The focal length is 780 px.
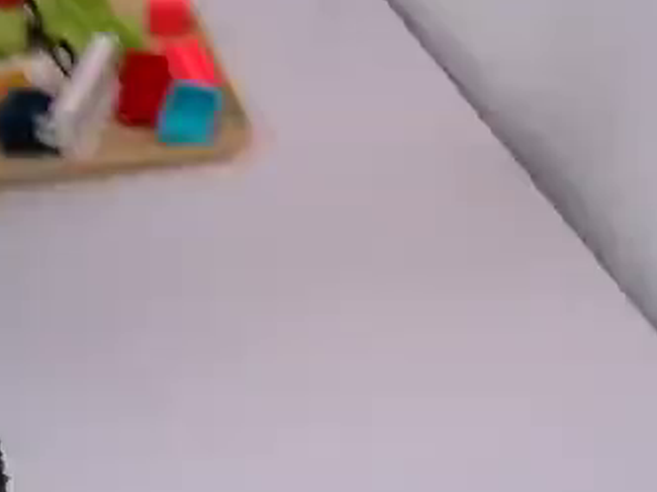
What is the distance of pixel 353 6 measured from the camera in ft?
2.377

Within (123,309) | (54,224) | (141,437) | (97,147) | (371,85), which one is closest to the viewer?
(141,437)

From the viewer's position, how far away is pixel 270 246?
1.543 feet

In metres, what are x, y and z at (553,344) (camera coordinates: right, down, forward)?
(0.129, 0.056, 0.443)

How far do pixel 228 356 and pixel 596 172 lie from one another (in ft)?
0.941

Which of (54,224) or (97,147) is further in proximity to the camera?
(97,147)

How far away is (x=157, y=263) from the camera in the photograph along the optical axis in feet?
1.467

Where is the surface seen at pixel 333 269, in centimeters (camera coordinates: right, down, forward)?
(0.3, 1.3, 46.4)

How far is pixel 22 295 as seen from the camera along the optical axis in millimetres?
418

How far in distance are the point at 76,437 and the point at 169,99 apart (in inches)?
9.64

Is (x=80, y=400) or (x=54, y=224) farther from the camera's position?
(x=54, y=224)

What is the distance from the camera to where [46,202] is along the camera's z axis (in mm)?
472

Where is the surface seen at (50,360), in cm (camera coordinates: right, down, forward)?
(-13.5, 5.5, 39.1)

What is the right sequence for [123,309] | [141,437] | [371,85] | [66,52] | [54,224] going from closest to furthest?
1. [141,437]
2. [123,309]
3. [54,224]
4. [66,52]
5. [371,85]

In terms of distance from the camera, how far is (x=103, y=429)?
0.367 meters

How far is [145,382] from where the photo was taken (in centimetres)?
38.9

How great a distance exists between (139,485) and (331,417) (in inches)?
3.69

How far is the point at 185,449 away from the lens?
0.366 m

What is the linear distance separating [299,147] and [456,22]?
0.225 metres

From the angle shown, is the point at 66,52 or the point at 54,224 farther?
the point at 66,52

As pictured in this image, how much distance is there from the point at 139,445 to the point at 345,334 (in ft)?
0.398

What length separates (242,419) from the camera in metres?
0.381
